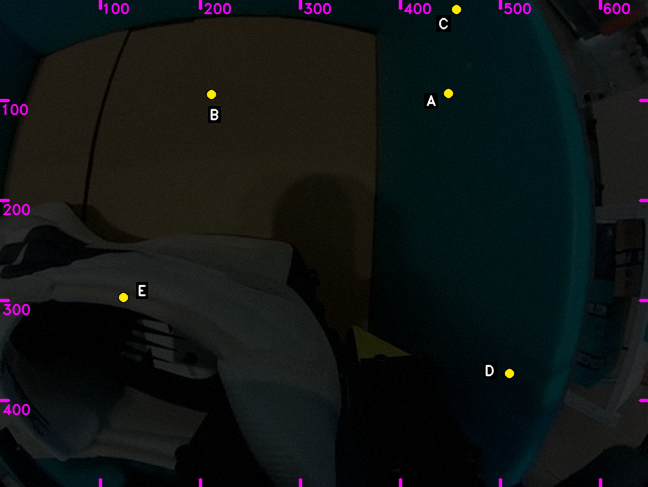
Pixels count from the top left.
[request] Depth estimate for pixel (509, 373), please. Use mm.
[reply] 57
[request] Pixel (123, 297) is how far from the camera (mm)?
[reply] 77
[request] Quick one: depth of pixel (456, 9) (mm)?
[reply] 70
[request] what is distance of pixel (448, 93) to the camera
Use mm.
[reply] 87
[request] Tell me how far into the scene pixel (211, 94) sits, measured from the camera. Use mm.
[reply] 155
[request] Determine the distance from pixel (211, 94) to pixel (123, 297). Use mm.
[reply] 142
